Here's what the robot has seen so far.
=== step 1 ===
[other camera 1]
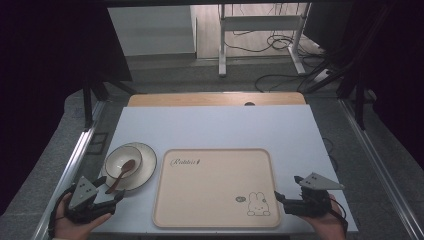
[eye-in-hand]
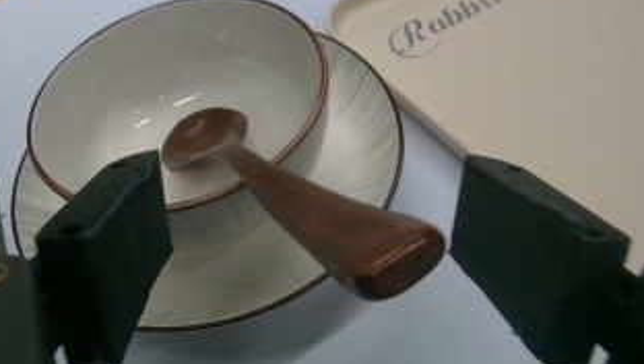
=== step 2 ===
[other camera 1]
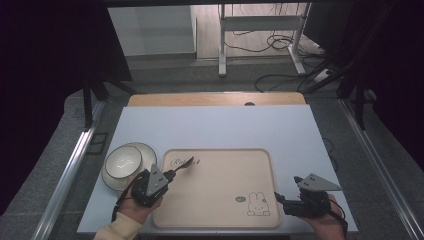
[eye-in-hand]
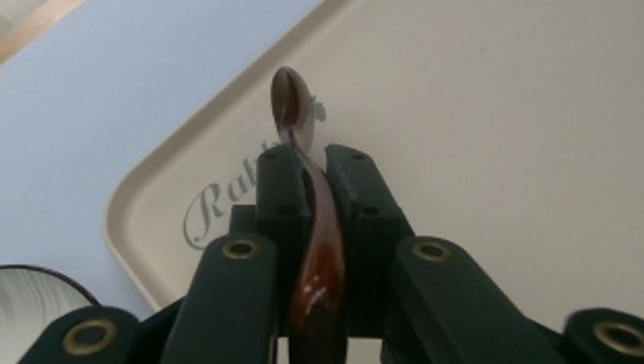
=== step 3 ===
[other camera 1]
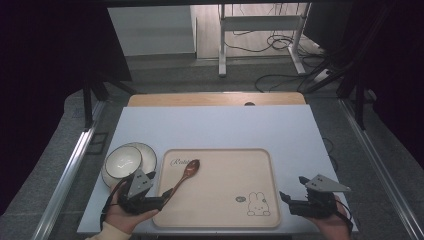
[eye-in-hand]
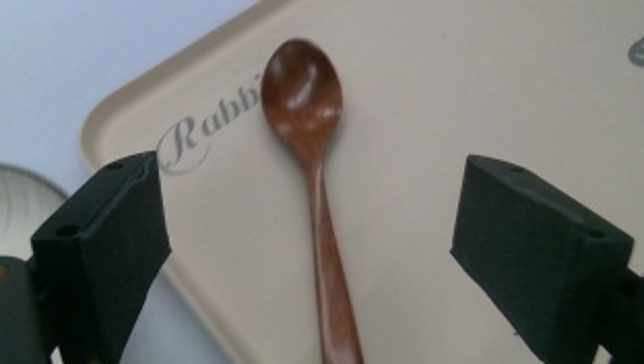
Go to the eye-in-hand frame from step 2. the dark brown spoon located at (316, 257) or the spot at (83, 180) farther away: The spot at (83, 180).
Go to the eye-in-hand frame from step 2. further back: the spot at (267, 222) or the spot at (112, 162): The spot at (112, 162).
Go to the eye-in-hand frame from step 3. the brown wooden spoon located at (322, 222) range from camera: 19.5 cm.
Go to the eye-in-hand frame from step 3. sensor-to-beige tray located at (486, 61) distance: 25.4 cm.
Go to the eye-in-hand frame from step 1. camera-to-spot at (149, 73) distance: 20.3 cm.
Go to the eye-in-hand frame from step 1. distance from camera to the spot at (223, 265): 19.2 cm.
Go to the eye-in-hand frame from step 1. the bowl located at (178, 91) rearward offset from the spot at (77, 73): 2.8 cm.
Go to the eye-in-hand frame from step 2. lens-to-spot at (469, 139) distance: 20.8 cm.
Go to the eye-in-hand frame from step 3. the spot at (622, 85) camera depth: 24.1 cm.
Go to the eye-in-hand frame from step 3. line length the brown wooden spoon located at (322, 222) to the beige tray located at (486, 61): 13.5 cm.
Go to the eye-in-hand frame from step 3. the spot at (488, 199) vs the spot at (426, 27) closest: The spot at (488, 199).
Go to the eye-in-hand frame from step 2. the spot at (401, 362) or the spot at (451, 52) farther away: The spot at (451, 52).
